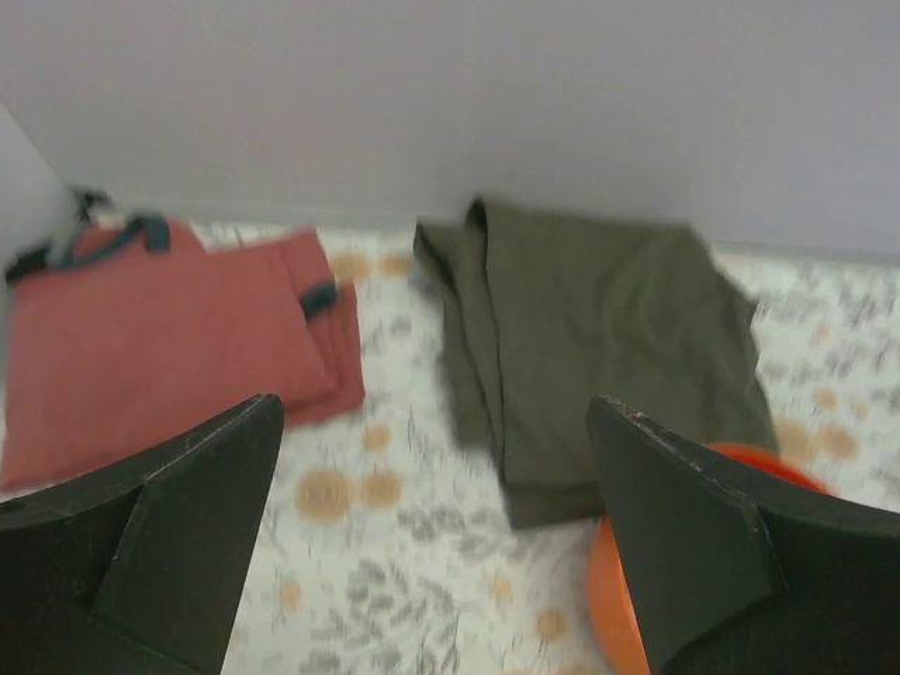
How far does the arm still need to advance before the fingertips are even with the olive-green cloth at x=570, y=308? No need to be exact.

22 cm.

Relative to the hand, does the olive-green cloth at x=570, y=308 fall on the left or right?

Right.

